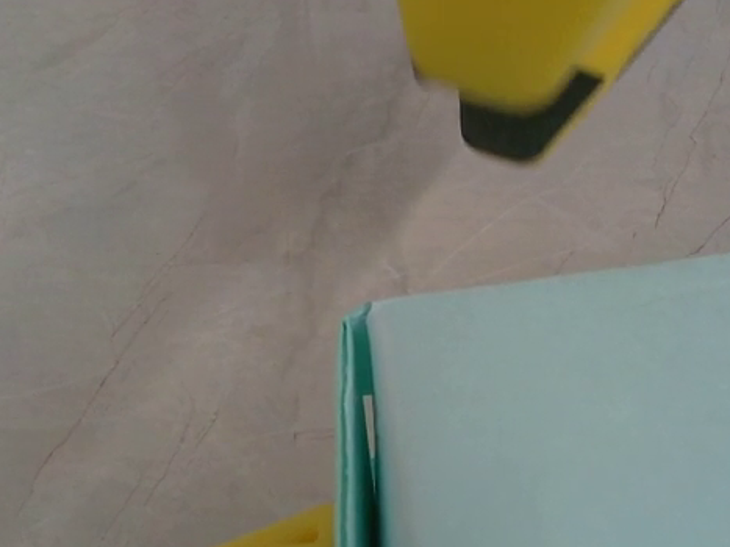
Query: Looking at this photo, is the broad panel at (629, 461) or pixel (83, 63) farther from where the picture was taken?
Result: pixel (83, 63)
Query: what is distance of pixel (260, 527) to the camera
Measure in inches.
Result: 6.0
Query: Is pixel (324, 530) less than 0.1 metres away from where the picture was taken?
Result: yes
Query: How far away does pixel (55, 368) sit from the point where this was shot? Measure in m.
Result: 0.183
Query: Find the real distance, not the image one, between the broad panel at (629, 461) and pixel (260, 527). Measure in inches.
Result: 4.8
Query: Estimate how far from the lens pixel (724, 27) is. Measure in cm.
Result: 27.4
